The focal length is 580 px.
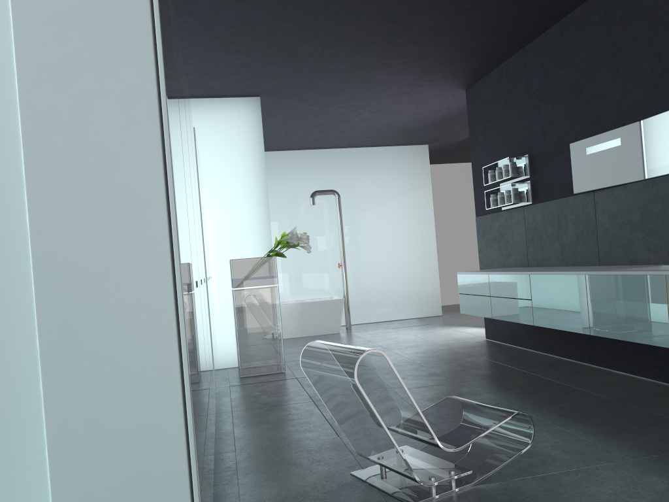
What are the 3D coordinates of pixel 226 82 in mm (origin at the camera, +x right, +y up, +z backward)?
(-1402, 2345, -7510)

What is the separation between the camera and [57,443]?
63.1 inches

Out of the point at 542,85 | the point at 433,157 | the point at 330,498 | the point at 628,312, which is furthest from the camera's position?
the point at 433,157

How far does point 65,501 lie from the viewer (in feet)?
5.26

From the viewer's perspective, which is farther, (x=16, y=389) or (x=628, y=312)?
(x=628, y=312)

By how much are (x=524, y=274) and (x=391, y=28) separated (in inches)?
117

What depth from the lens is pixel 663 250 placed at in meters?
5.13

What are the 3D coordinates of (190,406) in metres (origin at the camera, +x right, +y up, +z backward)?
(-0.42, -0.41, -1.67)

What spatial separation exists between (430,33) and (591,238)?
9.29 feet

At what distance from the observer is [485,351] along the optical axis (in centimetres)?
775

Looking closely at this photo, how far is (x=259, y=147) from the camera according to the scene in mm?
8184

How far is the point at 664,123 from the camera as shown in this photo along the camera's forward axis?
4978 millimetres

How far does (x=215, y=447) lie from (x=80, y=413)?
9.89 ft

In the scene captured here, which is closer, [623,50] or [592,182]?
[623,50]

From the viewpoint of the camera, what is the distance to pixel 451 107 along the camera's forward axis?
9.74m

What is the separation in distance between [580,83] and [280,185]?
7.04 metres

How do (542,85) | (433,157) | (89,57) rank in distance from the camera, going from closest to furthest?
1. (89,57)
2. (542,85)
3. (433,157)

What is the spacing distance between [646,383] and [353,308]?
7.43 m

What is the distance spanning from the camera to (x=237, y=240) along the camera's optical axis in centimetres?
810

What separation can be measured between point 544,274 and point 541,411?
1.54m

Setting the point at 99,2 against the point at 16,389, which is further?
the point at 99,2

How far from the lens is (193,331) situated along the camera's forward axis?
2.07m

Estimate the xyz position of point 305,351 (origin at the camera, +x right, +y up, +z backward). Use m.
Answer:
(-0.17, -0.53, -3.47)
